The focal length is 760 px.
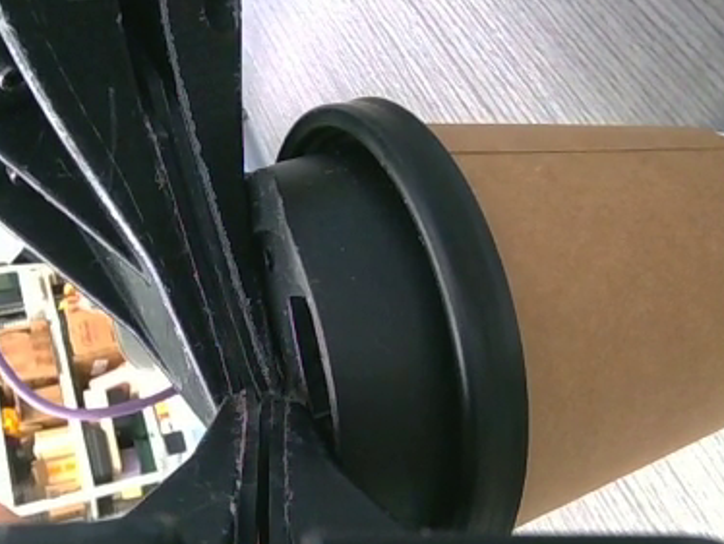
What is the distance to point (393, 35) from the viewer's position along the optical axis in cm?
29.2

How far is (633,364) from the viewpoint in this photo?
123 mm

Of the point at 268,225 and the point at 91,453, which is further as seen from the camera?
the point at 91,453

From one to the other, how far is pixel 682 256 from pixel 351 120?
2.32 inches

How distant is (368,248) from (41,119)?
79mm

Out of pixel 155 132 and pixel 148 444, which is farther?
pixel 148 444

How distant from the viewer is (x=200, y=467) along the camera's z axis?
0.099 metres

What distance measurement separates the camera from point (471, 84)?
252 mm

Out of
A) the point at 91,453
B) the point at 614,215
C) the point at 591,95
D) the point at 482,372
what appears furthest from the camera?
the point at 91,453

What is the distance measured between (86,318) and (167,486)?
3.739 meters

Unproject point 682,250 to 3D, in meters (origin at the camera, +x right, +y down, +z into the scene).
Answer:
(0.053, -0.003, 0.131)

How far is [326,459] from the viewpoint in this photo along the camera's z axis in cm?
10.5

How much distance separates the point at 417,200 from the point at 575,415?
41mm

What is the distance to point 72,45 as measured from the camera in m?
0.115

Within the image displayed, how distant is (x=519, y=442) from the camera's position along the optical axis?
0.109 metres

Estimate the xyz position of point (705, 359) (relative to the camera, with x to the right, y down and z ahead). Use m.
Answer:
(0.058, 0.015, 0.133)

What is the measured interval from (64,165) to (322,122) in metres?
0.055

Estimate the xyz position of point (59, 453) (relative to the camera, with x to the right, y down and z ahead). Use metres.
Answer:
(-1.550, 0.930, 3.698)

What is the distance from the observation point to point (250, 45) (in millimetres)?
443

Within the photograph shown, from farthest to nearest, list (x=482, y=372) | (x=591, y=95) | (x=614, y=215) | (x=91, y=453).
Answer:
(x=91, y=453)
(x=591, y=95)
(x=614, y=215)
(x=482, y=372)

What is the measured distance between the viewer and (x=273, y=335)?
149 millimetres

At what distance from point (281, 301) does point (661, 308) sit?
6.3 centimetres
